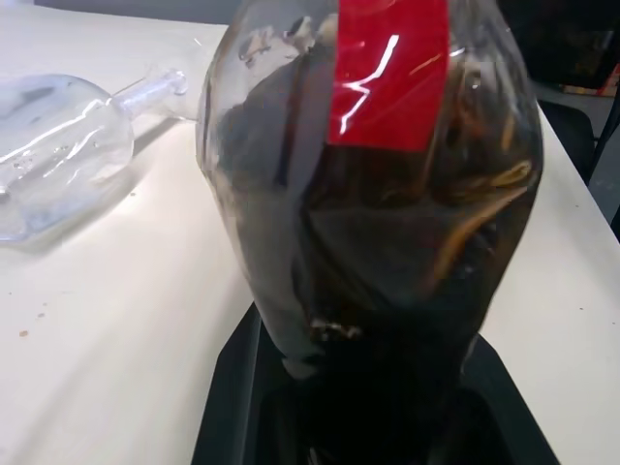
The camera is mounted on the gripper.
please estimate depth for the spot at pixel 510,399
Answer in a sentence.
I'd estimate 6.6 centimeters.

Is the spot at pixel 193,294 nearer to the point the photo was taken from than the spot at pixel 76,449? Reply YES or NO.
NO.

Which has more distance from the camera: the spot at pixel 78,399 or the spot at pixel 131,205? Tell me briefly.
the spot at pixel 131,205

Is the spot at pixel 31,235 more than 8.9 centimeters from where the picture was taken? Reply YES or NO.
YES.

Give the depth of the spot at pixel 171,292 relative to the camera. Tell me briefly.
Close to 18.8 centimeters.

